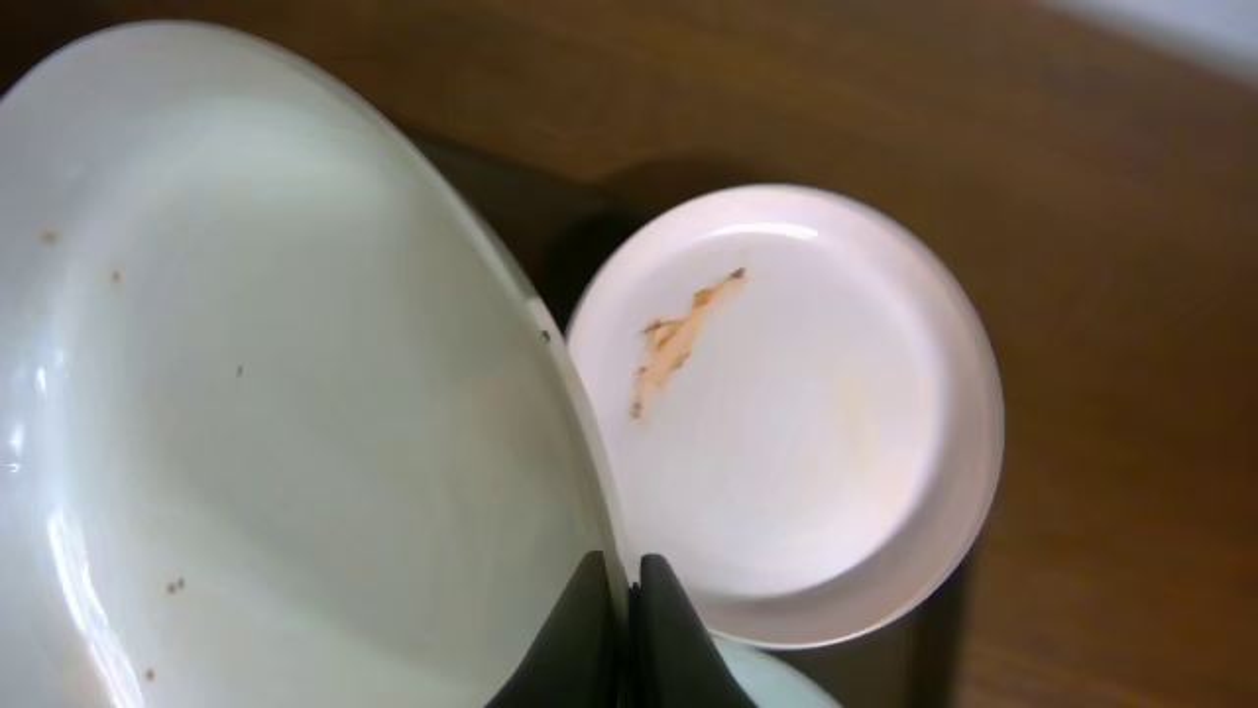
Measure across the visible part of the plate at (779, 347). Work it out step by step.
True size ≈ 18.7 cm
Opposite edges: (740, 189), (852, 635)
Apparent size = √((852 − 740)² + (635 − 189)²) = 460 px
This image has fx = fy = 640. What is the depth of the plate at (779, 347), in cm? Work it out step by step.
Depth = focal length × true size ÷ apparent size = 640 × 18.7 ÷ 460 = 26.0 cm
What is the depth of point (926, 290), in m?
0.285
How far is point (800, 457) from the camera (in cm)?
28.0
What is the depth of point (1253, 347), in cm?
35.5
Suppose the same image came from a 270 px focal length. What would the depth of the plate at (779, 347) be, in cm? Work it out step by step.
Depth = focal length × true size ÷ apparent size = 270 × 18.7 ÷ 460 = 11.0 cm
